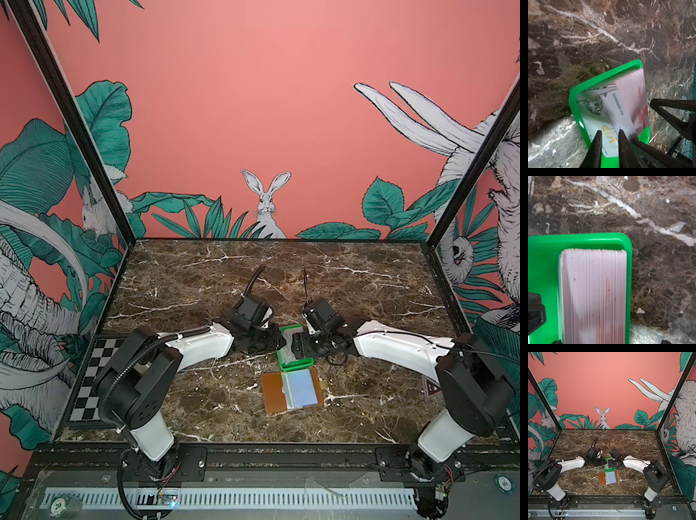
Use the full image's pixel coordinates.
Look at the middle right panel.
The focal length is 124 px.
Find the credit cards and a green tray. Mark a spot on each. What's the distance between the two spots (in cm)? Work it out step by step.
Credit cards: at (593, 296), depth ≈ 9.3 cm
Green tray: at (542, 254), depth ≈ 11.6 cm
Gap in the image plane ≈ 6.2 cm
Depth gap = 11.6 - 9.3 = 2.3 cm
Straight-line distance = sqrt(gap in the image plane^2 + depth gap^2) = sqrt(6.2^2 + 2.3^2) = 6.6 cm
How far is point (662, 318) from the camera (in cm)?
12.3
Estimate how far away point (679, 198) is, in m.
0.11
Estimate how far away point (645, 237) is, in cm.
12.1
